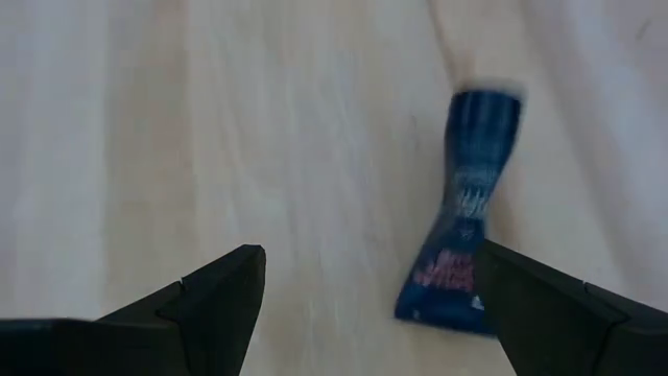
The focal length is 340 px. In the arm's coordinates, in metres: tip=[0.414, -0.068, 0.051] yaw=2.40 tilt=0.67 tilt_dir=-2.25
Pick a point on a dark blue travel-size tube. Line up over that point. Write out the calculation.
Dark blue travel-size tube: pixel (439, 302)
Spot straight below the gripper: (364, 268)
Error right in the image ~ 0.031 m
Error up in the image ~ -0.016 m
Image right, in the arm's axes = (cos(yaw), sin(yaw)) = (cos(2.40), sin(2.40)) = (-0.737, 0.675)
Image up, in the arm's axes = (-sin(yaw), cos(yaw)) = (-0.675, -0.737)
Move = error right * image right + error up * image up = 0.031 * (-0.737, 0.675) + (-0.016) * (-0.675, -0.737) = (-0.012, 0.033) m
Target = tip + move = (0.414, -0.068) + (-0.012, 0.033) = (0.402, -0.035) m
Distance to move = sqrt((-0.012)**2 + 0.033**2) = 0.035 m
Already lined up (within 0.02 m)? 0.035 >= 0.02, so no
